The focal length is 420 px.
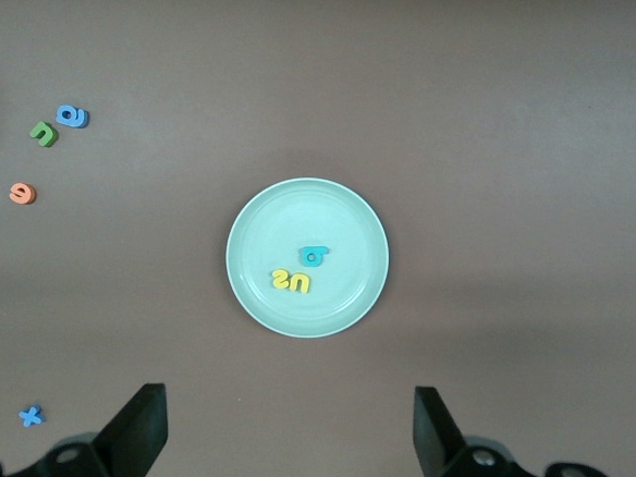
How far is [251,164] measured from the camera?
528 millimetres

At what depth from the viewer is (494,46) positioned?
0.51 metres

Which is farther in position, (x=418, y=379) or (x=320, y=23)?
(x=418, y=379)

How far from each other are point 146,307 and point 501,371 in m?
0.48

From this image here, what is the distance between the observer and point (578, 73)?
0.51m

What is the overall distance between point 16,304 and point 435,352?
0.55 meters

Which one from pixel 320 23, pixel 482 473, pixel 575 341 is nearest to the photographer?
pixel 482 473

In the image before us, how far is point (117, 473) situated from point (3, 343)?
22.68 inches

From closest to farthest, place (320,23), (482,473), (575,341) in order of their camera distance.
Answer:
1. (482,473)
2. (320,23)
3. (575,341)

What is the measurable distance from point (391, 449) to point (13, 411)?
1.693ft

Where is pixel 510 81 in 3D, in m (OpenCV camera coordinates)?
(0.237, -0.194, 0.515)

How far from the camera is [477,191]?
0.53 meters

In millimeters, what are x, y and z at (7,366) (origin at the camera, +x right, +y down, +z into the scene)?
(-416, 171, 560)

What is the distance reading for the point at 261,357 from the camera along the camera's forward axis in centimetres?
55.7

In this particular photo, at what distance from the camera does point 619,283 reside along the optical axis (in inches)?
21.37

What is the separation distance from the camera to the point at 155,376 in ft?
1.84

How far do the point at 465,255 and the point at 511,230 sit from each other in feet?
0.22

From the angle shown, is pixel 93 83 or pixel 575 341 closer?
pixel 93 83

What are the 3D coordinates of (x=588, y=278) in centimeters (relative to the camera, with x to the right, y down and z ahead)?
(35.3, 5.2, 54.2)

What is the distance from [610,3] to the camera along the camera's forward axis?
505 millimetres

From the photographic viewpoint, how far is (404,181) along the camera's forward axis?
1.738 ft

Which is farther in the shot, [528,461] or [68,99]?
[528,461]

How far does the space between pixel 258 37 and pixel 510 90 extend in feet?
1.03
